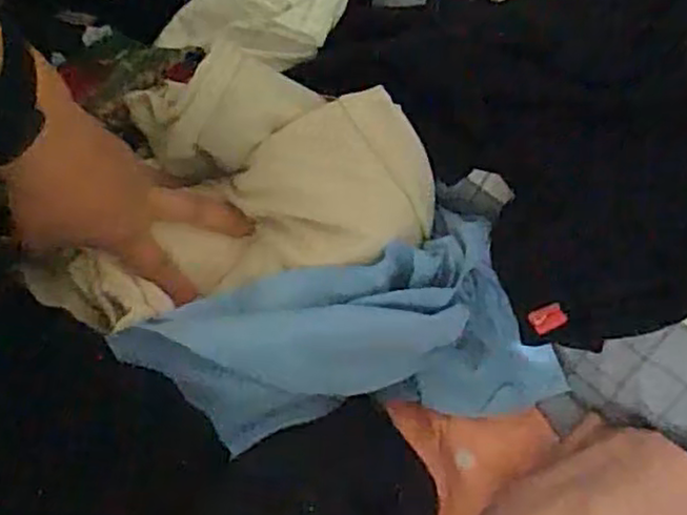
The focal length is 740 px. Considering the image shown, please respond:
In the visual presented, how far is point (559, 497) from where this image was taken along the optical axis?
1.496 feet

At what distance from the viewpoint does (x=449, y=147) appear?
0.469 m

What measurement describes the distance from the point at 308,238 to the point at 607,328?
0.191 meters

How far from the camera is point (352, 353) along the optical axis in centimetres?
46.5

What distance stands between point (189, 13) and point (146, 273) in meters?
0.219

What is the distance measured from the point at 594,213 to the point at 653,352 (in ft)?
0.295

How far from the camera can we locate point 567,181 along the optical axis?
17.71 inches

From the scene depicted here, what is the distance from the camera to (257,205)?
47.6 cm

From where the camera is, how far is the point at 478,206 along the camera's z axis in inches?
18.56

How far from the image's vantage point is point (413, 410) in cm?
51.5

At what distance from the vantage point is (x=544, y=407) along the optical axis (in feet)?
1.662

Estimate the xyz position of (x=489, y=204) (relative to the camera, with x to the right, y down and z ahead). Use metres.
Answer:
(0.093, -0.035, 0.468)

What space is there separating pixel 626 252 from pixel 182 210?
10.78 inches

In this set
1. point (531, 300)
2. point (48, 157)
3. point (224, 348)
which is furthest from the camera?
point (531, 300)

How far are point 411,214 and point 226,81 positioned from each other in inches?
5.44

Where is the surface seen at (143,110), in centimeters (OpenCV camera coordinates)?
(-13.3, -9.9, 48.9)

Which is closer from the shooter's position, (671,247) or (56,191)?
(56,191)

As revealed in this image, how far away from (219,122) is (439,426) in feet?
0.831

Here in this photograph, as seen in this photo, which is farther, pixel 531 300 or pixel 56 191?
pixel 531 300

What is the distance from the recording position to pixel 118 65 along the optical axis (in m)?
0.489

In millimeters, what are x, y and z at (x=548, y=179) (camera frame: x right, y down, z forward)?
(127, -50, 454)

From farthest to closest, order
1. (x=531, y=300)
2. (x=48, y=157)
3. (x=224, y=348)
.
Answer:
(x=531, y=300) > (x=224, y=348) > (x=48, y=157)

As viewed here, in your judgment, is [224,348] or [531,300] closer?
[224,348]
